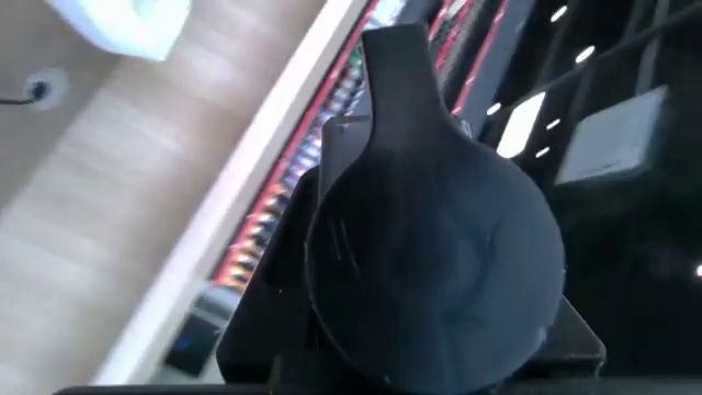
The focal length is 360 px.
Between the spot at 110,127 and the spot at 302,61, the lens is nearest to the spot at 302,61.
In camera coordinates, the spot at 35,127 has a depth of 43.1 cm.
Weighing the spot at 176,90 against the spot at 253,139 for camera distance, the nearer is the spot at 253,139.
In this image, the depth of the spot at 112,74 is roughly 48.2 cm.
The distance of the spot at 253,139 from the spot at 82,233 is about 28.0 cm.
The distance between the lens and the spot at 82,233 is 45.3 cm.
